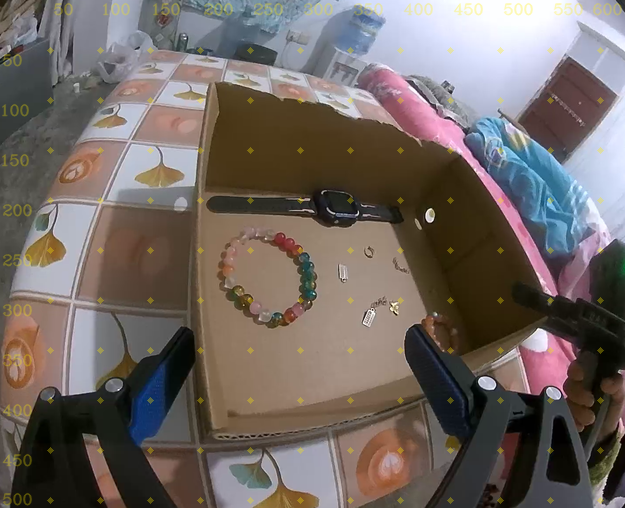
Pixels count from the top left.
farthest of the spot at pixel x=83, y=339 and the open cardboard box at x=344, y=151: The open cardboard box at x=344, y=151.
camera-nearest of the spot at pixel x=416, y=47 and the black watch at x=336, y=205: The black watch at x=336, y=205.
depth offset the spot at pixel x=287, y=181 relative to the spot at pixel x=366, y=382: 7 centimetres.
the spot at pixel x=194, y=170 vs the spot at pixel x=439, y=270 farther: The spot at pixel x=439, y=270.
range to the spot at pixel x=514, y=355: 27 centimetres.
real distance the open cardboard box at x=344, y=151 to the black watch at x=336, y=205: 6 centimetres.
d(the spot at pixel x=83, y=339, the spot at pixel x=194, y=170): 20 centimetres.
